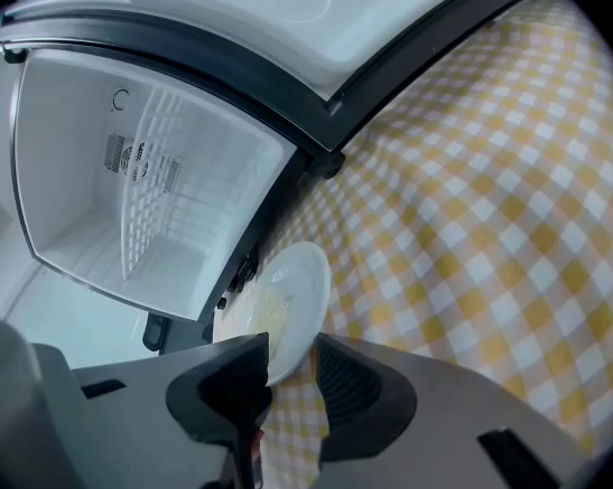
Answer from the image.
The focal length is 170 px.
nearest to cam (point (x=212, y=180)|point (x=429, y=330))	point (x=429, y=330)
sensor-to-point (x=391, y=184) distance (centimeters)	11.1
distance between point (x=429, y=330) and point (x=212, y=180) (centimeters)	42.3
